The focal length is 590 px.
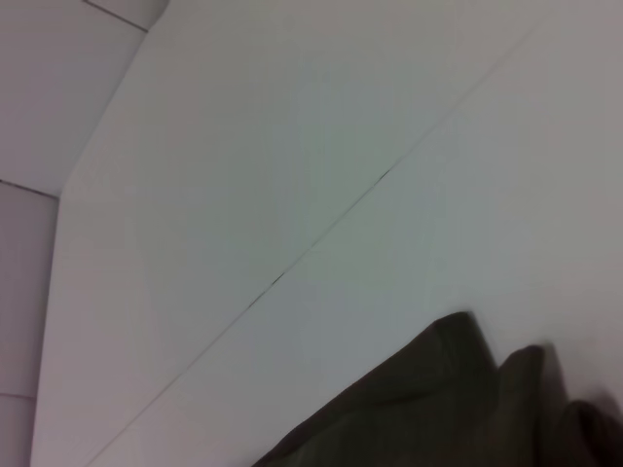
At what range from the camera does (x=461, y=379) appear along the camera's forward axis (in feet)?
0.838

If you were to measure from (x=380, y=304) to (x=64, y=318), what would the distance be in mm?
681

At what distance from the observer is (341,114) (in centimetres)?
40.6

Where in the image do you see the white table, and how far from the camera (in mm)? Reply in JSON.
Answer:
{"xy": [293, 195], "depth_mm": 429}

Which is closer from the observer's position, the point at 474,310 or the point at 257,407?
the point at 474,310

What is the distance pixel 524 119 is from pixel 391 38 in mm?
138

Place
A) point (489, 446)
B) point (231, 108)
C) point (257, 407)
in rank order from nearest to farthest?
point (489, 446) < point (257, 407) < point (231, 108)

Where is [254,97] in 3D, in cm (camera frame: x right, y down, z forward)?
(-5.7, -12.4, 53.1)

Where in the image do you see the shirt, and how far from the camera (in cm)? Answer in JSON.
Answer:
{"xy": [458, 410], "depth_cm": 25.0}

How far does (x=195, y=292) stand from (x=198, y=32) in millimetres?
352

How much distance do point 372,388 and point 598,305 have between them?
0.122 meters

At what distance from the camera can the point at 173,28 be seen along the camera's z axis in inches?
31.54

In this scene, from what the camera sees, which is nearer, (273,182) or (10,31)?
(273,182)

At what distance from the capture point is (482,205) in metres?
0.281

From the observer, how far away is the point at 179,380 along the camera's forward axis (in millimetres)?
505

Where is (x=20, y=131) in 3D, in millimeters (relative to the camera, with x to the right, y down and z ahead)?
(-483, -169, 971)

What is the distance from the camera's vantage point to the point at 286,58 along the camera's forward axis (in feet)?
1.640

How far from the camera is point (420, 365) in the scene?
0.278m

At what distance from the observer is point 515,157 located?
0.895ft
